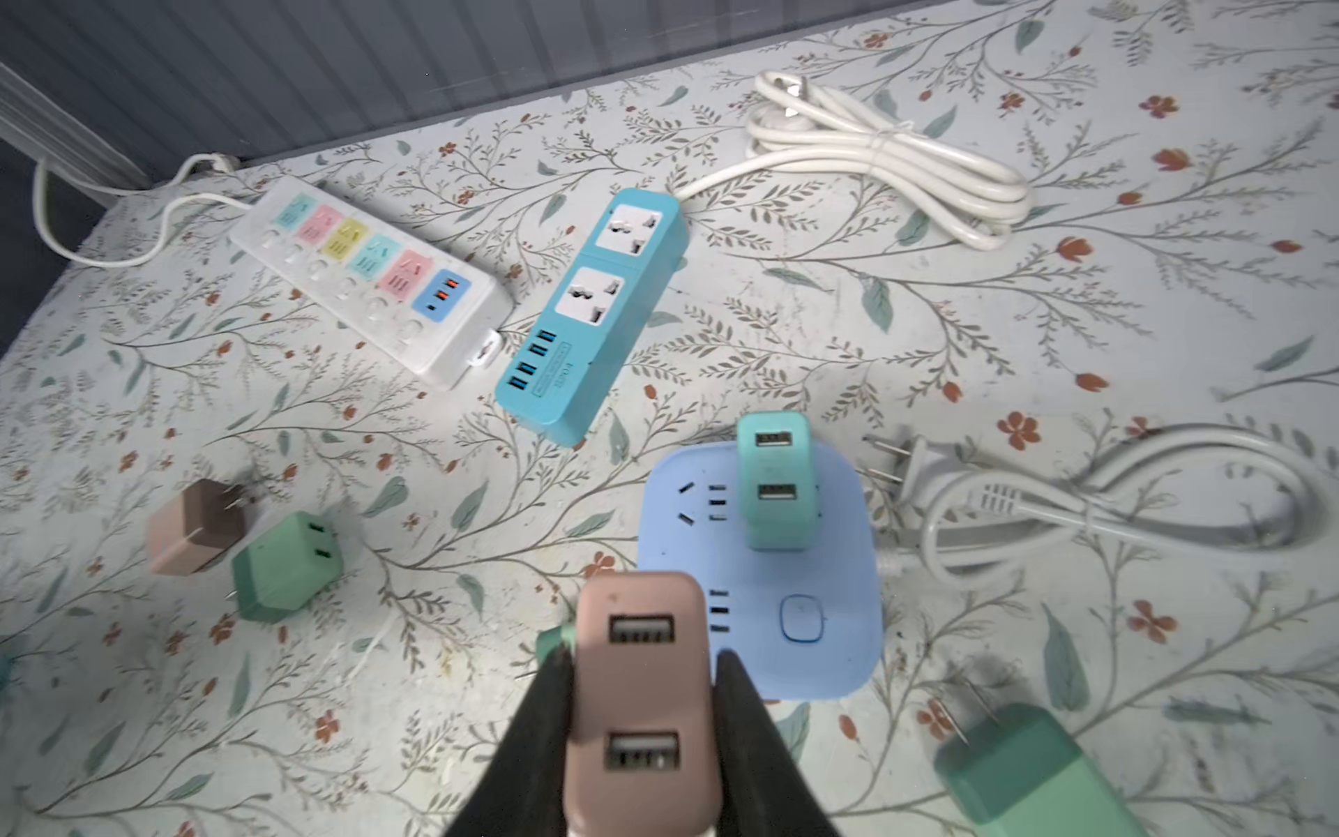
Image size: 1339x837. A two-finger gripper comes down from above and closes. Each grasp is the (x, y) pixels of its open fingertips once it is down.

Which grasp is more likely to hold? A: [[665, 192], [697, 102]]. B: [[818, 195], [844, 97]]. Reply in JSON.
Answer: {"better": "B", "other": "misses"}

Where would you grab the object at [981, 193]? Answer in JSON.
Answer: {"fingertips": [[835, 204], [884, 114]]}

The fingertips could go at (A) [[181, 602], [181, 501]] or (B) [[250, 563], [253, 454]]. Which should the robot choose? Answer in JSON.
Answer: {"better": "A", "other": "slips"}

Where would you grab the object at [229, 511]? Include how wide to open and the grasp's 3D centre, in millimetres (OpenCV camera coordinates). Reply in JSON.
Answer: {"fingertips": [[204, 586], [217, 473]], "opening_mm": 77, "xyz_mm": [-289, 75, 314]}

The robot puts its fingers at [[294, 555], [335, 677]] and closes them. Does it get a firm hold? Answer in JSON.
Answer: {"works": false, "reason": "finger_hits_object"}

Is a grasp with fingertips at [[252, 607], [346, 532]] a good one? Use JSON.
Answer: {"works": true}

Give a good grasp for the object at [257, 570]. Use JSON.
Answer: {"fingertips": [[297, 503], [329, 624]]}

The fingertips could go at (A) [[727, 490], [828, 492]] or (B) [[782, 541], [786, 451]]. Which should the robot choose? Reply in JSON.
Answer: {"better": "A", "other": "too_narrow"}

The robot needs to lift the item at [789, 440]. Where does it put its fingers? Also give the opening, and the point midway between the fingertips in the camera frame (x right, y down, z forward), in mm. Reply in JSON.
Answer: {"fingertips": [[716, 495], [841, 492]], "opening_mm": 48, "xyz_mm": [53, 32, 189]}

